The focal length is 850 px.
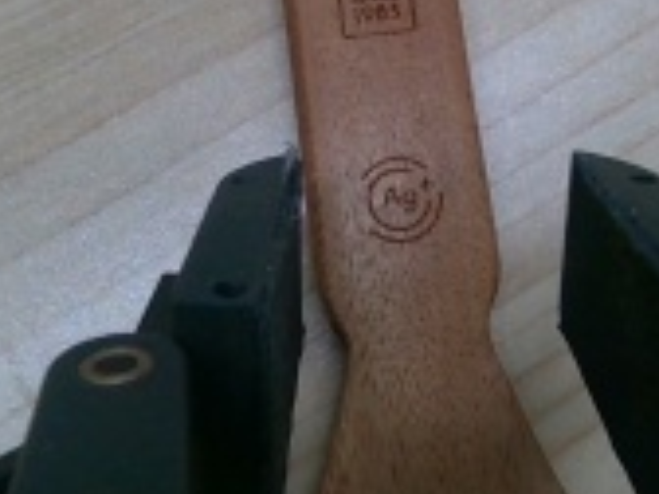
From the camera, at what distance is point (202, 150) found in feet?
0.412

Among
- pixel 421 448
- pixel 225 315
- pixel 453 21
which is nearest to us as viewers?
pixel 225 315

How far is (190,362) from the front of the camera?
74 millimetres

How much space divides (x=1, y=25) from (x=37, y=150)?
0.069ft

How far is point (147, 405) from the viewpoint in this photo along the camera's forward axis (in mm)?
66

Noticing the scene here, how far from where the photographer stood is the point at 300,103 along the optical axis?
121 millimetres

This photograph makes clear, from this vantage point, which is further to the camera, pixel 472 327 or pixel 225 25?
pixel 225 25

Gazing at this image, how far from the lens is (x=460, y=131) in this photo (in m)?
0.118

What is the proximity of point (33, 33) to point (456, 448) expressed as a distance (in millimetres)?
87

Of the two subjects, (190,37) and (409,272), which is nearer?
(409,272)

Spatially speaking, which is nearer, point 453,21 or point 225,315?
point 225,315

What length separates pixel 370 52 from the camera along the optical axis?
11.9cm

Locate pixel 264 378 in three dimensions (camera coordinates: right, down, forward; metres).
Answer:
(-0.006, 0.011, 0.075)

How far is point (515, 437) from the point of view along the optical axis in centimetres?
9.5

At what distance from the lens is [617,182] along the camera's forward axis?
0.088m

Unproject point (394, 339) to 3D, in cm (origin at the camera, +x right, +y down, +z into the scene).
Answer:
(0.7, 1.0, 9.8)

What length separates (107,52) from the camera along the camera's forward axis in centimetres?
12.8

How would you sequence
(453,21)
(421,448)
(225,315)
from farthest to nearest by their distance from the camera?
(453,21), (421,448), (225,315)

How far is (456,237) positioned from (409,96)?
22mm

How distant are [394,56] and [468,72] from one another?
1.1 cm

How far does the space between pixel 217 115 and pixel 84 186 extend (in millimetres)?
22

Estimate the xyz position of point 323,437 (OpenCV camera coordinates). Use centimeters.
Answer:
(-0.1, 2.2, 10.1)
